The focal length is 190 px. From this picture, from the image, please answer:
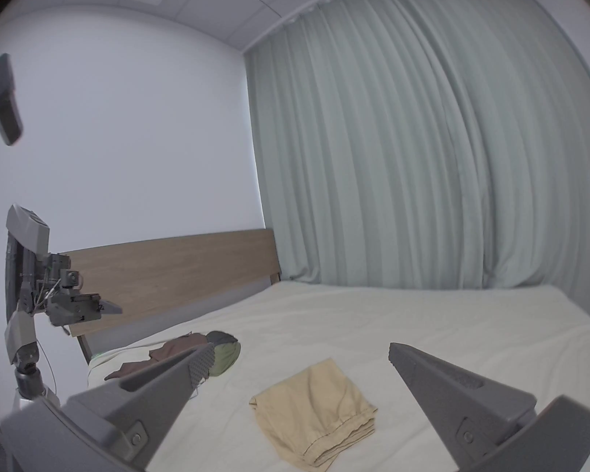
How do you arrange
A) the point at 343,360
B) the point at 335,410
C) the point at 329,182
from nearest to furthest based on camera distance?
1. the point at 335,410
2. the point at 343,360
3. the point at 329,182

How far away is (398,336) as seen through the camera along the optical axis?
0.581m

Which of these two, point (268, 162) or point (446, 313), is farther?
point (268, 162)

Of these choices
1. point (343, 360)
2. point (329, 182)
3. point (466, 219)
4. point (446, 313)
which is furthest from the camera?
point (329, 182)

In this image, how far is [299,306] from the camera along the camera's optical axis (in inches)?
40.03

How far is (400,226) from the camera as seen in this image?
1.056 metres

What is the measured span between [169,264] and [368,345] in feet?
3.532

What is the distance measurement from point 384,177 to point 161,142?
1.443m

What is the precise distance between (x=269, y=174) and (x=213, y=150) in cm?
49.3

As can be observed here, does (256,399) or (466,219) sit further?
(466,219)

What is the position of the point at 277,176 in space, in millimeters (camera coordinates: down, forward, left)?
(-492, 1542, 149)

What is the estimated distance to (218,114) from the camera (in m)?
1.396

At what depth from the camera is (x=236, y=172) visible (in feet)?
4.930

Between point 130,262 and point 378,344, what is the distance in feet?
3.933

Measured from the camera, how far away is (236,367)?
54.1cm

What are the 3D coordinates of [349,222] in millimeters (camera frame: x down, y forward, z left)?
(-91, 1244, -369)

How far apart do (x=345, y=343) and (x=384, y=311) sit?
1.043 feet

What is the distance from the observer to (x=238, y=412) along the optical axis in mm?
348

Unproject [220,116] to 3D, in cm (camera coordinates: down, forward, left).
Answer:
(-102.3, 141.7, 63.1)

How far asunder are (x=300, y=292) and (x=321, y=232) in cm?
46.5

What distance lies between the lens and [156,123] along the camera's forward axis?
99.4cm

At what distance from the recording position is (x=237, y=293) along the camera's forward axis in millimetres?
1300

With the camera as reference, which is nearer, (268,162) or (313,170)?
(313,170)
